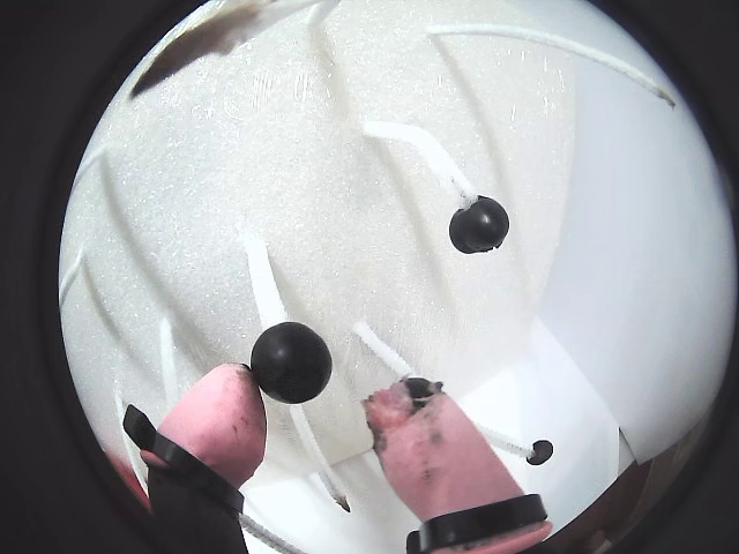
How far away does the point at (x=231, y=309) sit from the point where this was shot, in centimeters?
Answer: 14.9
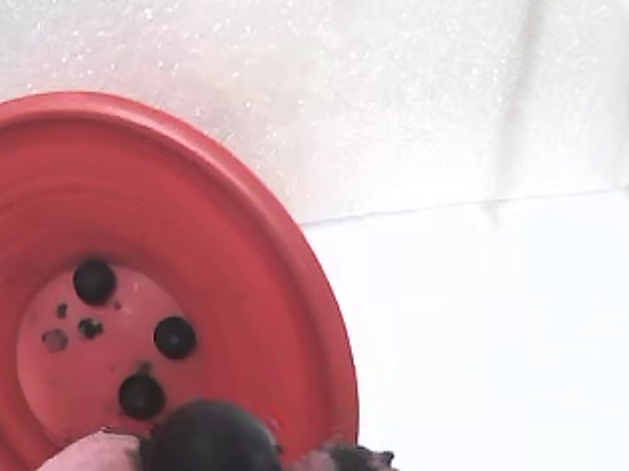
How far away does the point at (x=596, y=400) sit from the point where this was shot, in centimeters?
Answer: 15.1
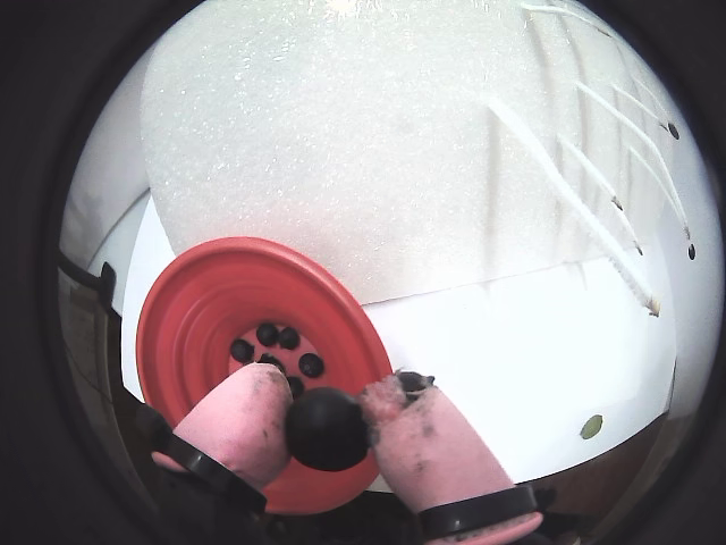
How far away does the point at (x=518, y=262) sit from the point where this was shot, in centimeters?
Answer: 14.7
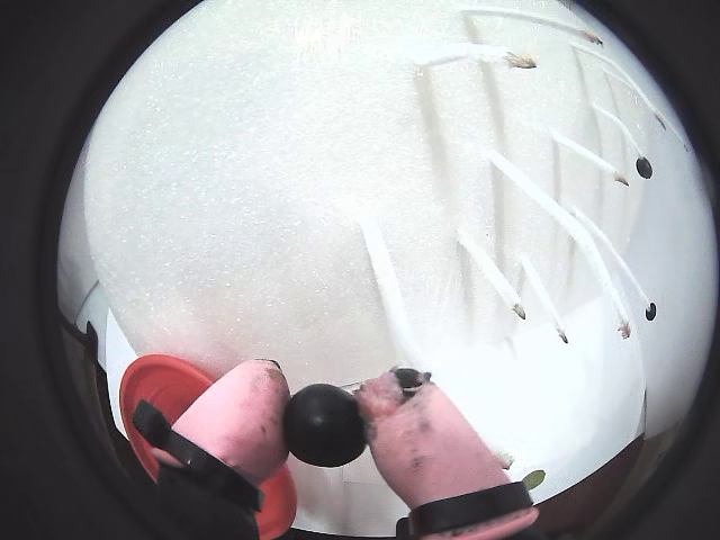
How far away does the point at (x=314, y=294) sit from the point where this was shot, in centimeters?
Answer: 14.8
